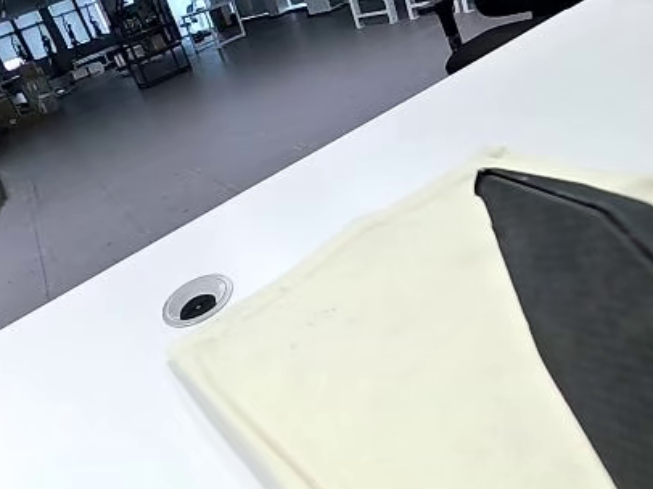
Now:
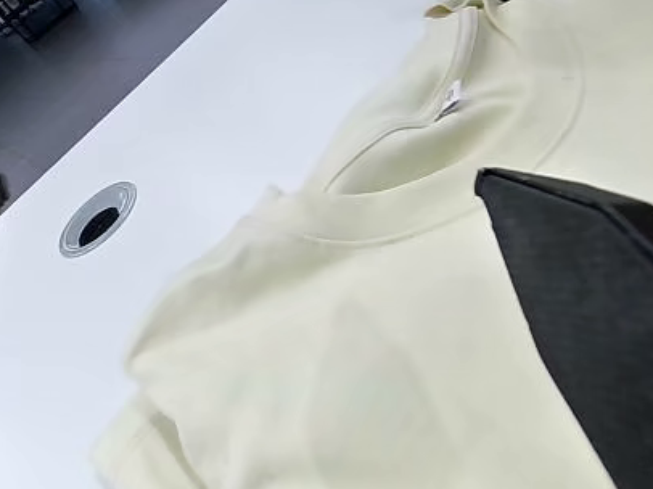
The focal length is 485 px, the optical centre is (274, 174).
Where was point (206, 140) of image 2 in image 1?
[299, 264]
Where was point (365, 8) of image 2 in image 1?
[454, 194]
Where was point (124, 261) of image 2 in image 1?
[215, 347]
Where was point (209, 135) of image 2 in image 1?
[302, 260]
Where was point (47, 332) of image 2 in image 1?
[143, 385]
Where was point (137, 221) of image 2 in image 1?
[230, 315]
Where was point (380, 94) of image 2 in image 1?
[450, 280]
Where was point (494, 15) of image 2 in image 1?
hidden
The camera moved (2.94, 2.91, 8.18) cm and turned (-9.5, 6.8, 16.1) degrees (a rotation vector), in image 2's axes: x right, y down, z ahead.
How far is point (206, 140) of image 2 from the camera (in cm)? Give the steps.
Same point in image 1: (299, 264)
Lens distortion: small
Corrected for the turn = (299, 264) rotated by (9.5, -6.8, -16.1) degrees = (254, 181)
Shift in x = 254 - 206 = 48 px
Pixels from centre = 254 - 274 = -20 px
Depth = (focal length × move right - pixels from centre × move ahead) / shift = (485 × 2.94 - (-20) × 8.18) / 48 = (1425.9 - (-163.6)) / 48 = 1589.5 / 48 = 33.1 cm
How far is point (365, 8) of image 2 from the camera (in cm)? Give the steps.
Same point in image 1: (454, 194)
Lens distortion: small
Corrected for the turn = (454, 194) rotated by (9.5, -6.8, -16.1) degrees = (381, 73)
Shift in y = 73 - 8 = 65 px
Pixels from centre = 73 - 174 = -101 px
Depth = (focal length × move down - pixels from centre × move ahead) / shift = (485 × 2.91 - (-101) × 8.18) / 65 = (1411.35 - (-826.18)) / 65 = 2237.53 / 65 = 34.4 cm
